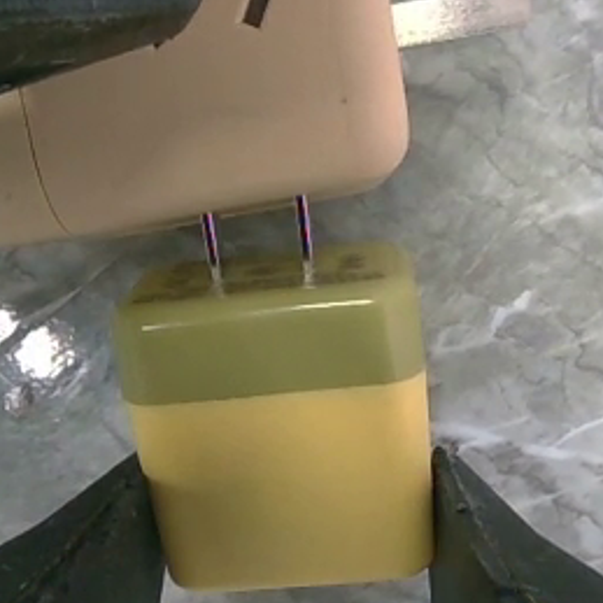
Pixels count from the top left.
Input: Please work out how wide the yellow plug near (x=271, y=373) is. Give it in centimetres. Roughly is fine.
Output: 4 centimetres.
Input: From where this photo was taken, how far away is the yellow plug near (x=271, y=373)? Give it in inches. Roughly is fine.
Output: 5 inches.
